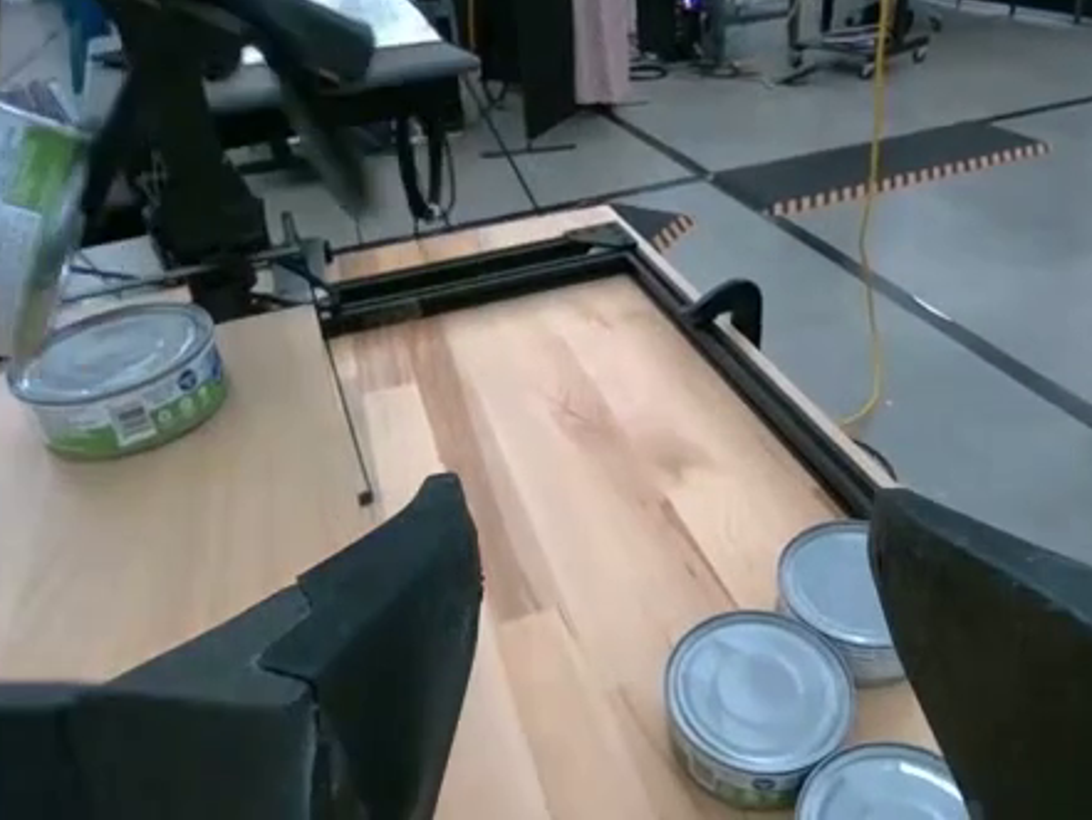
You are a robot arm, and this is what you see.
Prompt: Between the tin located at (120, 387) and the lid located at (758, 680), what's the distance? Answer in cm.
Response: ~30.7 cm

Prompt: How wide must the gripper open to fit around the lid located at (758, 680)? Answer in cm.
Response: ~8.4 cm

